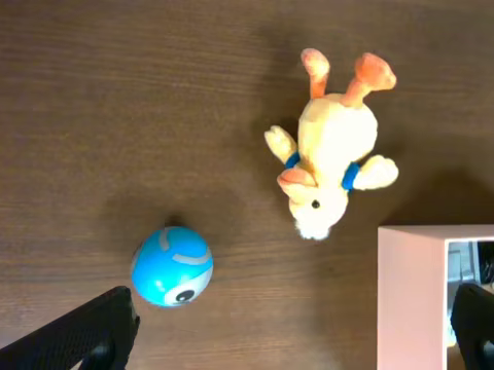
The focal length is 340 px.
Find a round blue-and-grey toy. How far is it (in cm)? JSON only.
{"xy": [171, 263], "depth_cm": 23.5}
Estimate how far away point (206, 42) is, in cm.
30.3
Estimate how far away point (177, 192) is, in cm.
29.3
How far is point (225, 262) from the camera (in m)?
0.298
